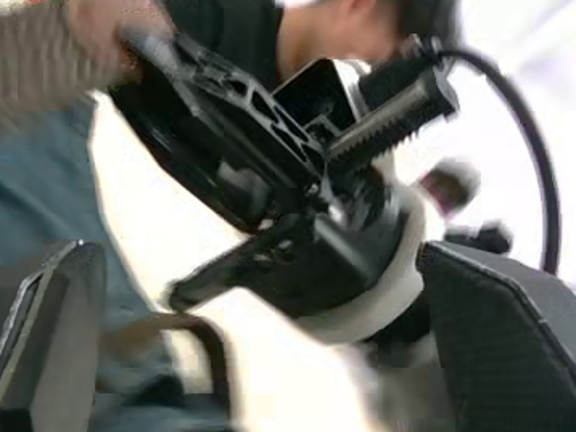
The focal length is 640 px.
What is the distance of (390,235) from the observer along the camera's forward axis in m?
0.21

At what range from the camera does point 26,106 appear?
0.510 feet

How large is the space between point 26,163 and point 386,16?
0.66 metres

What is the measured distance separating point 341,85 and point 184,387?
168mm

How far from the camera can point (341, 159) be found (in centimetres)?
19.4

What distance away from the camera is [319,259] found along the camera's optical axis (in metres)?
0.20

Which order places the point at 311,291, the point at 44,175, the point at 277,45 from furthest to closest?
the point at 277,45, the point at 44,175, the point at 311,291

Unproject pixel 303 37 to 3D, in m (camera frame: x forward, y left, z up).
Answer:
(0.918, -0.020, 0.257)

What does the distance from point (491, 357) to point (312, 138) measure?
0.419 ft

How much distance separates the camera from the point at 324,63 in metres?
0.22

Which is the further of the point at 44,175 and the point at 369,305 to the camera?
the point at 44,175

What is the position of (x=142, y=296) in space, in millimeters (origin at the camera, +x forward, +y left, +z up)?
(389, 92, -50)

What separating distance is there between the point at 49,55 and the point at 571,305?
0.13 m

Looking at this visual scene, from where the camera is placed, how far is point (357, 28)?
35.99 inches

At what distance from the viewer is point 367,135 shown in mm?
196

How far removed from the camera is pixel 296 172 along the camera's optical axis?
0.18 m

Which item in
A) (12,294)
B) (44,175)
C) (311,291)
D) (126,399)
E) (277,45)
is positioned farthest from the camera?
(277,45)

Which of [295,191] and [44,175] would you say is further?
[44,175]

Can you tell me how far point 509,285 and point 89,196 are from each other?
0.38 m

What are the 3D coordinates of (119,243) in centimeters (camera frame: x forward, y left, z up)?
(41.6, 11.4, -1.8)

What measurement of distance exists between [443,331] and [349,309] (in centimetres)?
11.9

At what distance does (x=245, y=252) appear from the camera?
199 millimetres

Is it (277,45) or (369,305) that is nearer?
(369,305)
